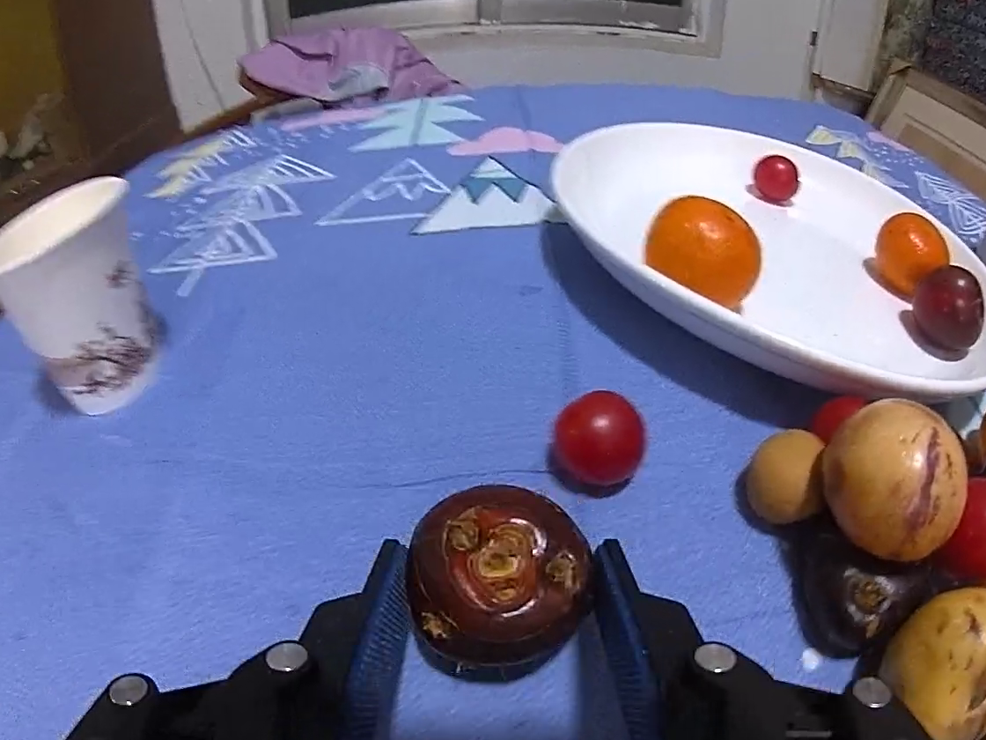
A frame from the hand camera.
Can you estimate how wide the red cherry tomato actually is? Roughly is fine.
roughly 3 cm
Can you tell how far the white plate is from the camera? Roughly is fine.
roughly 26 cm
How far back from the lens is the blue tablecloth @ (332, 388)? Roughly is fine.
roughly 19 cm
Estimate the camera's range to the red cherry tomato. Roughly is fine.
roughly 15 cm
